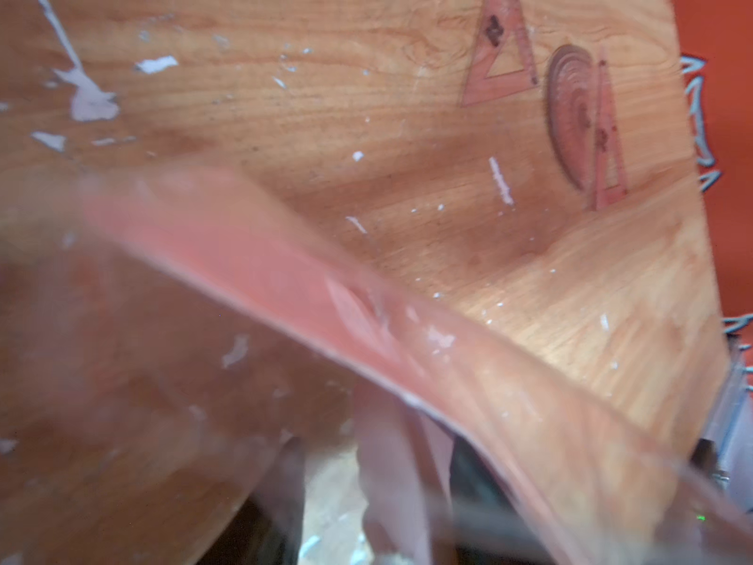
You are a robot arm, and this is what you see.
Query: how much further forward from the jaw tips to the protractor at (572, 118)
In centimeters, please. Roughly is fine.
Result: 19cm
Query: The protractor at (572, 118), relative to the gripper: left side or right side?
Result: right
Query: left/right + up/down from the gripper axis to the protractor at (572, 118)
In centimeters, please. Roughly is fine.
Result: right: 14cm, then up: 8cm
